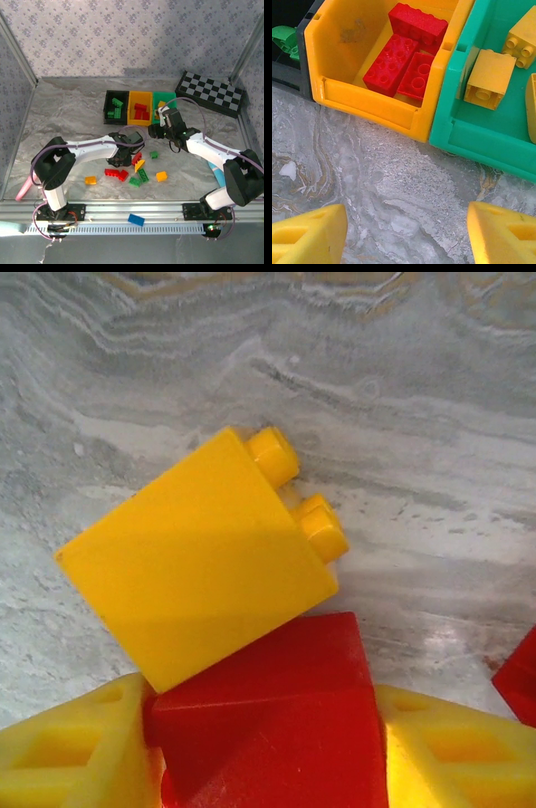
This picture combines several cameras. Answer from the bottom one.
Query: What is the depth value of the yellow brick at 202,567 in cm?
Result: around 7.0 cm
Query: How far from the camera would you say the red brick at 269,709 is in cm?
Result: around 7.3 cm
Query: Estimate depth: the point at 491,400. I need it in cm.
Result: around 9.1 cm
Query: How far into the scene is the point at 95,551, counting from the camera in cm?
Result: around 7.1 cm
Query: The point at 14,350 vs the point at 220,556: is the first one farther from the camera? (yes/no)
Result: yes
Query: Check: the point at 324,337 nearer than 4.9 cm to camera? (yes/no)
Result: no
